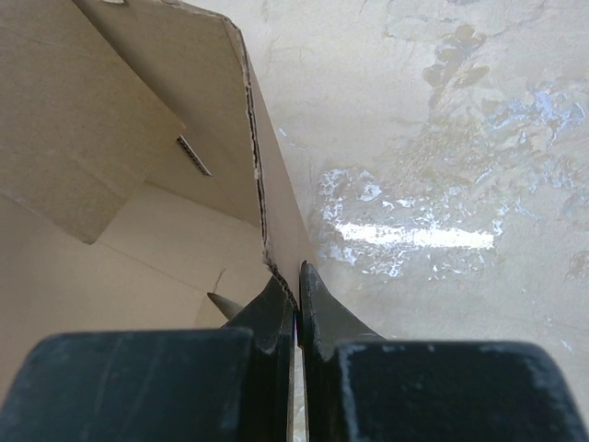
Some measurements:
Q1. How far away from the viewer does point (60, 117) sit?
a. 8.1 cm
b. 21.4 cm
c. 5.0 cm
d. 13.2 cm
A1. d

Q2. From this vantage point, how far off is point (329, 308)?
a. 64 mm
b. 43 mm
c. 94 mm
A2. c

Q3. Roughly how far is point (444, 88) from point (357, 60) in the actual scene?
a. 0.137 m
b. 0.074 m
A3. b

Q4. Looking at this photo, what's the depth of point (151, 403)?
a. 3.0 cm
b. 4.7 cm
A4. a

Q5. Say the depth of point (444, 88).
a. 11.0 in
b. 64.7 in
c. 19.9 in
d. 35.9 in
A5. a

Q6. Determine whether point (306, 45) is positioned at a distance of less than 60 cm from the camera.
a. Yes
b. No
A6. a

